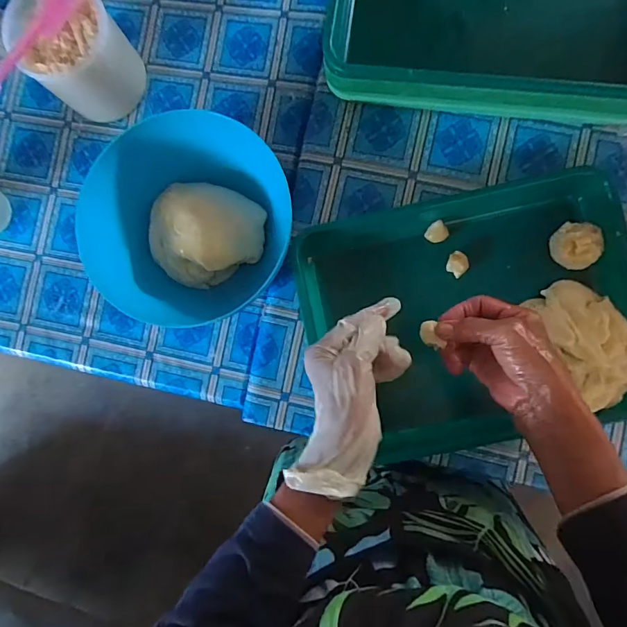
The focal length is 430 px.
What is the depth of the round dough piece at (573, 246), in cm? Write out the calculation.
Opposite edges: (548, 246), (604, 246)
True size: about 6.3 cm
Size in the image = 604 - 548 = 56 px
Depth = focal length * true size / size in the image = 430 * 6.3 / 56 = 48.4 cm
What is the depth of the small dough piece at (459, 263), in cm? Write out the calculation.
Opposite edges: (464, 253), (448, 272)
True size: about 3.0 cm
Size in the image = sqrt((464 - 448)^2 + (272 - 253)^2) = 25 px
Depth = focal length * true size / size in the image = 430 * 3.0 / 25 = 51.6 cm
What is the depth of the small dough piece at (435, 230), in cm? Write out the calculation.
Opposite edges: (425, 239), (445, 225)
True size: about 3.0 cm
Size in the image = sqrt((445 - 425)^2 + (239 - 225)^2) = 24 px
Depth = focal length * true size / size in the image = 430 * 3.0 / 24 = 53.8 cm
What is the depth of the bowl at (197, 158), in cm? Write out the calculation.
Opposite edges: (74, 221), (292, 221)
True size: about 26.8 cm
Size in the image = 292 - 74 = 218 px
Depth = focal length * true size / size in the image = 430 * 26.8 / 218 = 52.9 cm
